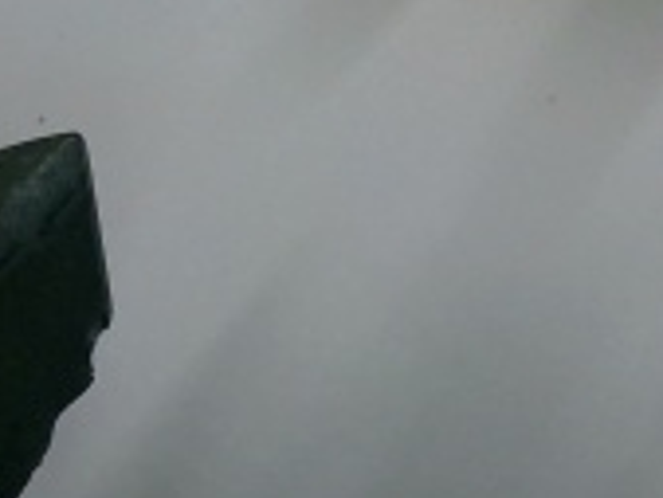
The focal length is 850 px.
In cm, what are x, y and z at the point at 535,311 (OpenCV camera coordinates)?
(3.8, 1.2, 15.6)

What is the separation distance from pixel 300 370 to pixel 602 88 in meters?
0.10

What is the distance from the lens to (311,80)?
0.22m

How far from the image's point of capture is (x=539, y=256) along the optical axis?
0.537 feet

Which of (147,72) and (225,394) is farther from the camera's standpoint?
(147,72)

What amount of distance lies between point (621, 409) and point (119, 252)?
0.367 ft

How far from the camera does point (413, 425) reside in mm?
148

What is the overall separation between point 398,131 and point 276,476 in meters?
0.09

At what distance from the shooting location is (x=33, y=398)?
0.279ft

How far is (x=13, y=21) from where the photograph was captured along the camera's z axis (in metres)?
0.27

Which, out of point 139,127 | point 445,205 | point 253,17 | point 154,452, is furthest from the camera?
point 253,17

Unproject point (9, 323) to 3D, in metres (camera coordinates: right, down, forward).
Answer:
(-0.029, 0.007, 0.082)

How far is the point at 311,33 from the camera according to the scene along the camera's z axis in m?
0.23

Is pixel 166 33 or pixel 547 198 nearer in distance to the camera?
pixel 547 198

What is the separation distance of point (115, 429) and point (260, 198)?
0.06m

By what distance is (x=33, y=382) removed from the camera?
85 mm

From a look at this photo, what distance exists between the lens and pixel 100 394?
0.17 meters

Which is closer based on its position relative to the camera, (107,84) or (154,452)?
(154,452)

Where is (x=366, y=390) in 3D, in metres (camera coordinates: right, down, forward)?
(0.007, 0.025, 0.155)

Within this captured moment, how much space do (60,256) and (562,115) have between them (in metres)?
0.13

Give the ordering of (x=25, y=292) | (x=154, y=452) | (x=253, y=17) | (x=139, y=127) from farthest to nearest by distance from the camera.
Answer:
1. (x=253, y=17)
2. (x=139, y=127)
3. (x=154, y=452)
4. (x=25, y=292)

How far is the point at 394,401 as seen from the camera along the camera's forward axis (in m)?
0.15
